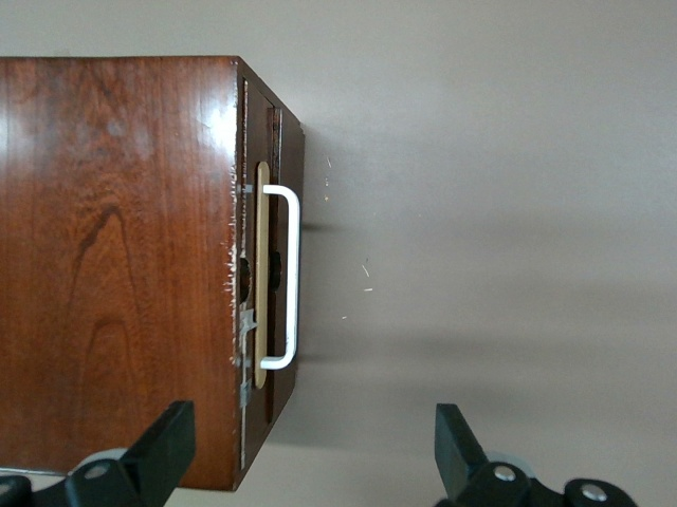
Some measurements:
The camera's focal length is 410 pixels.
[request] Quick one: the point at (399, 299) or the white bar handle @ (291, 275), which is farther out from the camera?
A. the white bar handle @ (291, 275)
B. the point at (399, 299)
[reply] B
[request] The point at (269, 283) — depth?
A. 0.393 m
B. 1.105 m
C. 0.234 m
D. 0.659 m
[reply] A
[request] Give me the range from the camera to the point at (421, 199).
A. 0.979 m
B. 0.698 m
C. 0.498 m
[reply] C
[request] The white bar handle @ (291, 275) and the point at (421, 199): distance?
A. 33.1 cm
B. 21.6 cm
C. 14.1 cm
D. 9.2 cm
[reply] B
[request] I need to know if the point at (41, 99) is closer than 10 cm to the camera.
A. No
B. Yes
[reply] A
